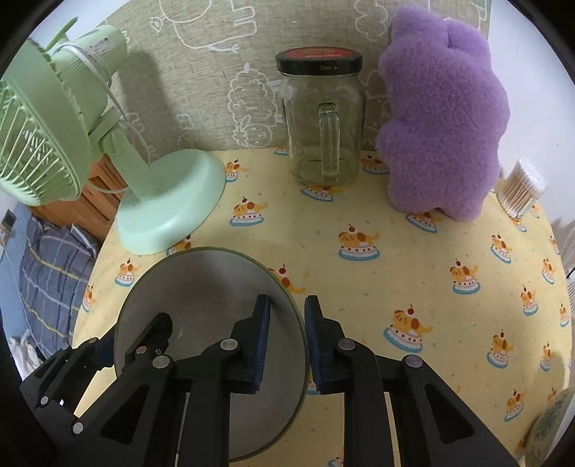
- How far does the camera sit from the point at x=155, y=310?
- 130 mm
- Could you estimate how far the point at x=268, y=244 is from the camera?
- 205 mm
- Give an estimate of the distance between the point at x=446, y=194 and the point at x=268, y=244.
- 174 mm
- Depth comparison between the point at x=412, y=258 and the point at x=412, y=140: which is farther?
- the point at x=412, y=258
